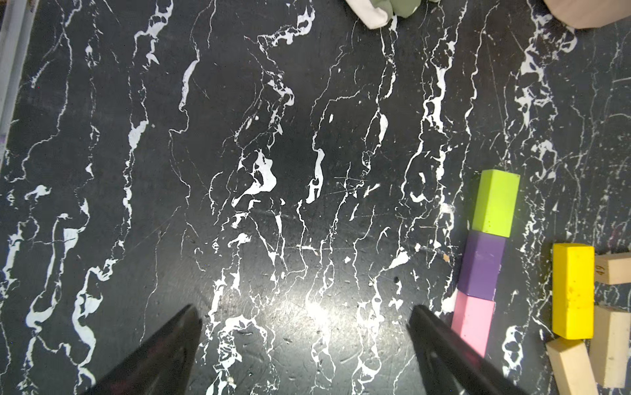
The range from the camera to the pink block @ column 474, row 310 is 219 mm.
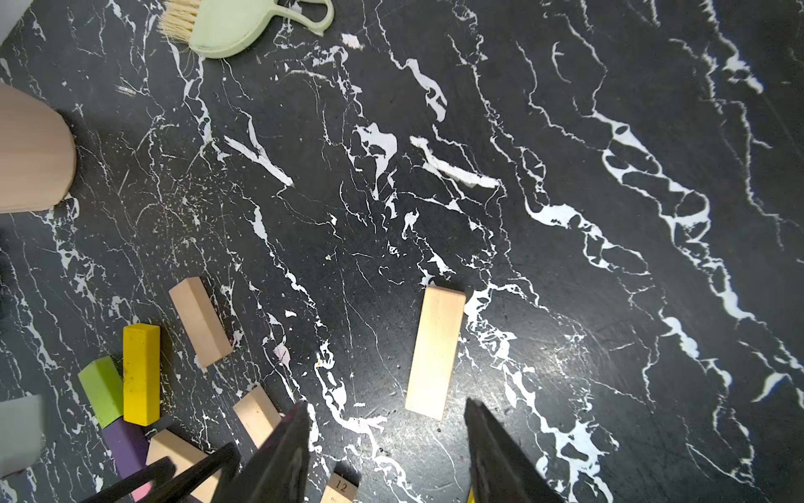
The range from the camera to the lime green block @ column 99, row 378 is 290 mm.
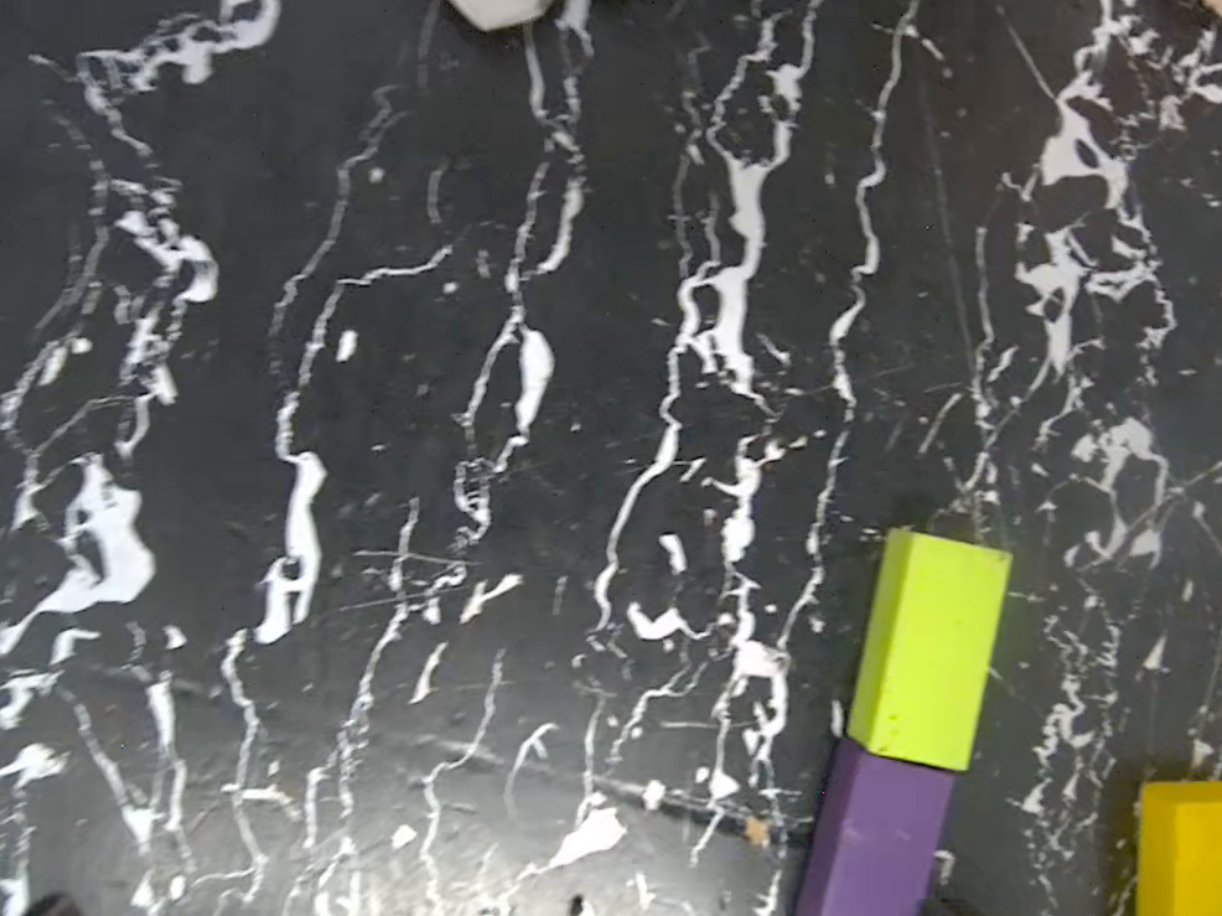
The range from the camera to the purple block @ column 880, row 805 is 238 mm.
